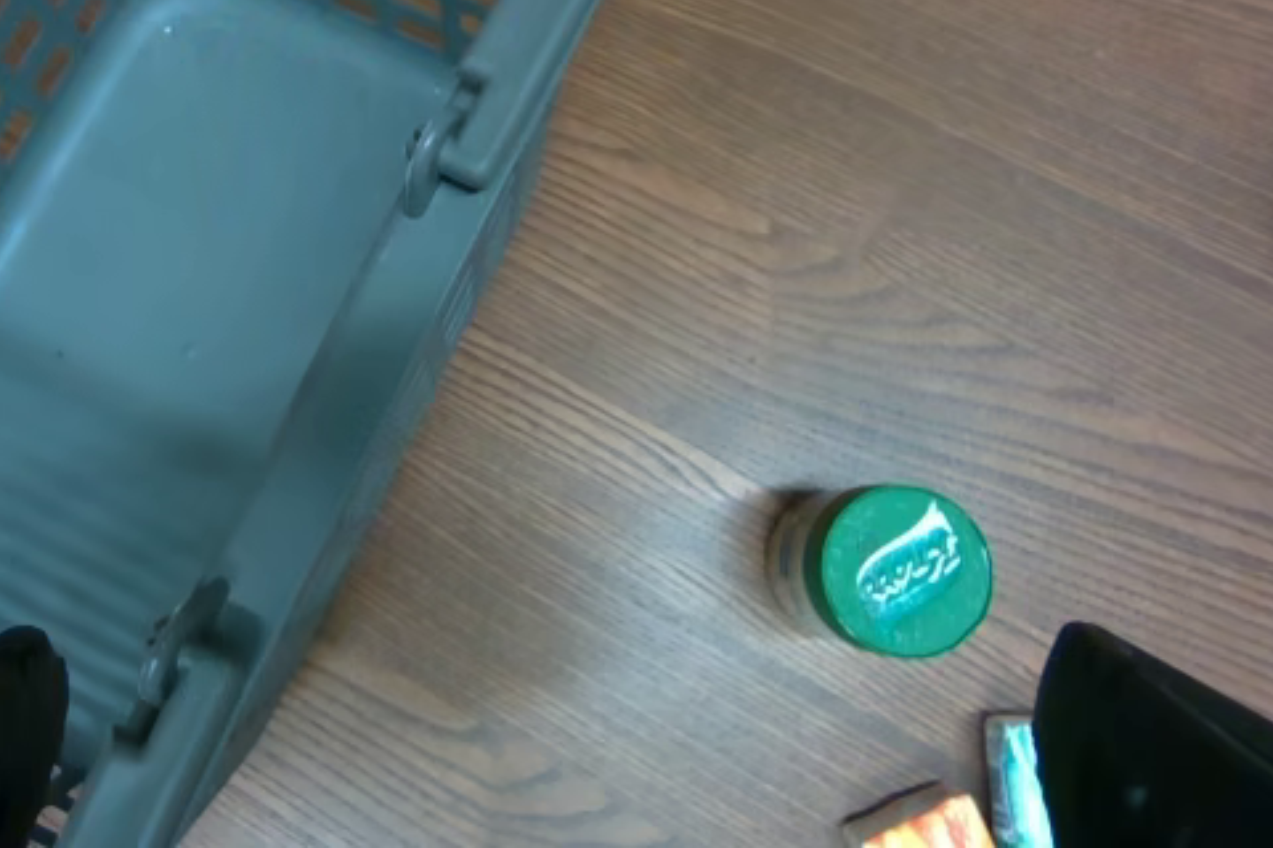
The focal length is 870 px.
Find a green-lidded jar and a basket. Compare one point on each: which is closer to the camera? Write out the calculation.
Green-lidded jar: at (876, 547), depth ≈ 32.6 cm
Basket: at (110, 141), depth ≈ 44.1 cm
Comparison: 32.6 < 44.1
Closer: green-lidded jar
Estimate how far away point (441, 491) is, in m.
0.418
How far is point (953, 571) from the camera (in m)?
0.323
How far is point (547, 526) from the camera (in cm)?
41.4
